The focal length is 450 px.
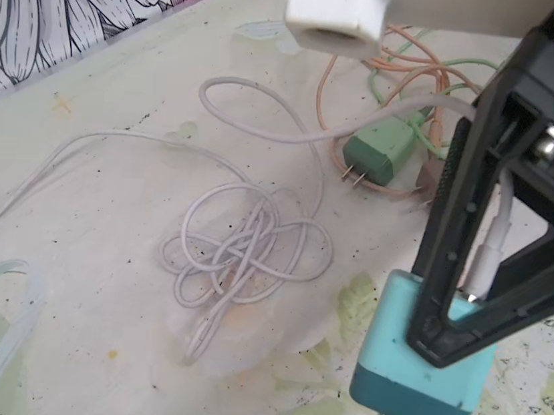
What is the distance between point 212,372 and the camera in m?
0.283

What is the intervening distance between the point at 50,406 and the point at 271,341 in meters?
0.144

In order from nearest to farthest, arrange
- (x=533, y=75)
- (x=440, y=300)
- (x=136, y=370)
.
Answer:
(x=533, y=75)
(x=440, y=300)
(x=136, y=370)

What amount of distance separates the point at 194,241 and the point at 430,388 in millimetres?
241

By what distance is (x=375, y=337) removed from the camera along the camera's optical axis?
14.6cm

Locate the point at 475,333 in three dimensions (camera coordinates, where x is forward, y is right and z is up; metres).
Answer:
(0.131, 0.061, -0.036)

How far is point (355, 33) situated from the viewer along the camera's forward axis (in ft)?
0.478

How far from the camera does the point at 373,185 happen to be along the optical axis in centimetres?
35.7

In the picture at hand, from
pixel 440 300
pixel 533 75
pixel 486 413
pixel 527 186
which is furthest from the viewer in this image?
pixel 486 413

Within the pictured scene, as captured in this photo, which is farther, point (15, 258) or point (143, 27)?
point (143, 27)

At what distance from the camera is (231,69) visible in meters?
0.479

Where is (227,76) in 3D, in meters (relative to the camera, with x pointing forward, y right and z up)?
(0.473, -0.047, 0.119)

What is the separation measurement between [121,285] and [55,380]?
7.3cm

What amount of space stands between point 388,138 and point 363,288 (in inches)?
4.48

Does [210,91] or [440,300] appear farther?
[210,91]

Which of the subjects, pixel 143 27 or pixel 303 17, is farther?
pixel 143 27

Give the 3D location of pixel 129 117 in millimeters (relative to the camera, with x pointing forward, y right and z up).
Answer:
(449, -137, 76)

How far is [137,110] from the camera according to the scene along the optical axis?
45.3cm

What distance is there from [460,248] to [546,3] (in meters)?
0.070

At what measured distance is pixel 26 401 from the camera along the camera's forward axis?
286 millimetres

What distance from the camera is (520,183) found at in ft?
0.516

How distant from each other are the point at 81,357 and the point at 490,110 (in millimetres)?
286

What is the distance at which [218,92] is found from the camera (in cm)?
45.9
